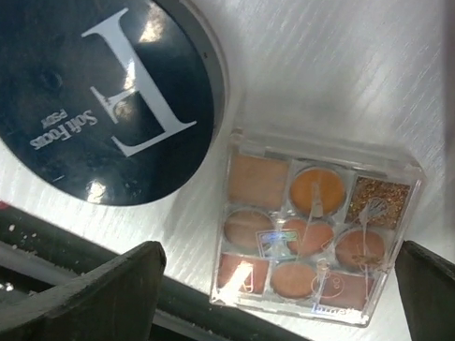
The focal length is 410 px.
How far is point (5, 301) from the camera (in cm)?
17.6
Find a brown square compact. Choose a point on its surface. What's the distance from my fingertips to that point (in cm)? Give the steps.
Where the fingertips would meet: pixel (277, 248), depth ≈ 15.0 cm
Brown square compact: pixel (320, 199), depth ≈ 14.1 cm
Forward = object depth − fingertip depth = 14.1 − 15.0 = -0.9 cm
Right of the fingertips ≈ 1.5 cm
Down from the fingertips ≈ -1.8 cm
Total distance = √(forward² + right² + down²) = √((-0.9)² + 1.5² + (-1.8)²) = 2.5 cm
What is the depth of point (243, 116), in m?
0.132
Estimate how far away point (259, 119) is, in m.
0.132
